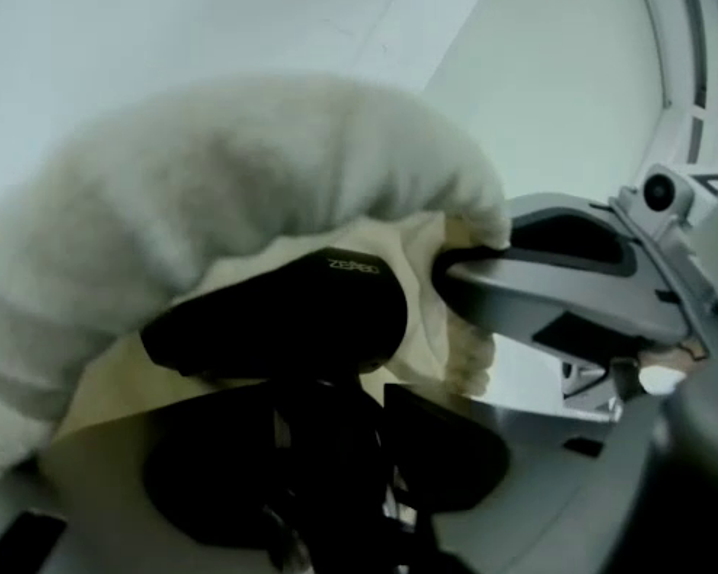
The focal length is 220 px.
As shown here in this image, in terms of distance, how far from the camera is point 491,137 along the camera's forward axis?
1.487ft

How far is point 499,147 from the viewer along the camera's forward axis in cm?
47.7

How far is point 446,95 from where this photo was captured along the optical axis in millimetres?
364

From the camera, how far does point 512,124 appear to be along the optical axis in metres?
0.44

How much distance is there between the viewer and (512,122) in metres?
0.43
